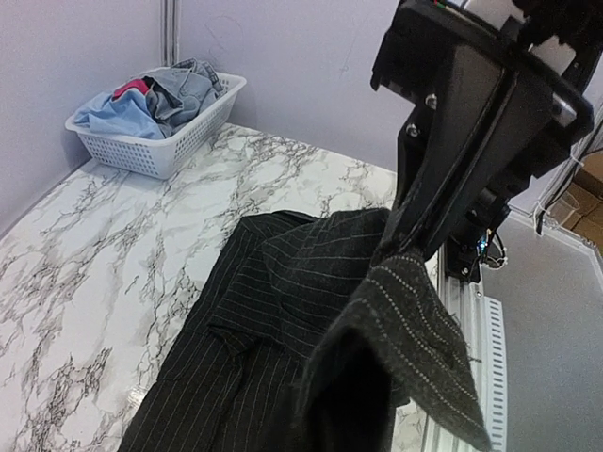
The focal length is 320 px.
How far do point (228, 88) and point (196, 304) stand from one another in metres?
0.497

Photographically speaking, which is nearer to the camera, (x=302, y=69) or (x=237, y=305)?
(x=237, y=305)

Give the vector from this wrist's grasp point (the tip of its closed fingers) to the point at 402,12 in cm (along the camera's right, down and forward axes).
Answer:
(3.4, -13.5, 0.2)

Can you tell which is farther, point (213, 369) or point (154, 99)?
point (154, 99)

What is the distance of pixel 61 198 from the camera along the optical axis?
0.460 meters

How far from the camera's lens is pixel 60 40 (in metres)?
0.376

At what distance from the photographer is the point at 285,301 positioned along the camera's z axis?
0.382m

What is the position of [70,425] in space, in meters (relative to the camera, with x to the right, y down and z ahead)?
(-0.261, 0.212, 0.237)

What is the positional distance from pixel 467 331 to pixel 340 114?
0.527m

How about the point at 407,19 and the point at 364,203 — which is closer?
the point at 407,19

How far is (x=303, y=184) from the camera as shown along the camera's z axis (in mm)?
588

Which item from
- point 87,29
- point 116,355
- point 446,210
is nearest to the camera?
point 446,210

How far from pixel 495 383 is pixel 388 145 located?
0.543m

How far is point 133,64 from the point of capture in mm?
588

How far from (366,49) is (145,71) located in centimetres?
51.9

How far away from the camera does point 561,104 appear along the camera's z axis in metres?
0.099

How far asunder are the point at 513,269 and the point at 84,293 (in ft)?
2.379

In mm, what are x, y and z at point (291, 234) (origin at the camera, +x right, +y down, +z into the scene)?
(-22, 2, 442)

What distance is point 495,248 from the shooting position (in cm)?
55.8

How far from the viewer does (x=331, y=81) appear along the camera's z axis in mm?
648

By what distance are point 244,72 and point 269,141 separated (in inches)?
7.72

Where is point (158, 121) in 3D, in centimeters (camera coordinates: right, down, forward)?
(-27.5, -20.6, 52.0)

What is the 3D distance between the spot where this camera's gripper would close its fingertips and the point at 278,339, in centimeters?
27.1

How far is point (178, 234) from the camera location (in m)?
0.454

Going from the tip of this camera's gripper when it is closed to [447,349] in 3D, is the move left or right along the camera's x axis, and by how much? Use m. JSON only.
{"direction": "right", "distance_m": 0.033}

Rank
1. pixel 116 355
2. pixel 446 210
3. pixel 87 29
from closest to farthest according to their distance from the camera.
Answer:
pixel 446 210 → pixel 116 355 → pixel 87 29

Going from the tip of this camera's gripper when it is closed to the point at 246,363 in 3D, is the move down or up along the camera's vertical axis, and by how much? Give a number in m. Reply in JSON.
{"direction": "down", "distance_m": 0.091}
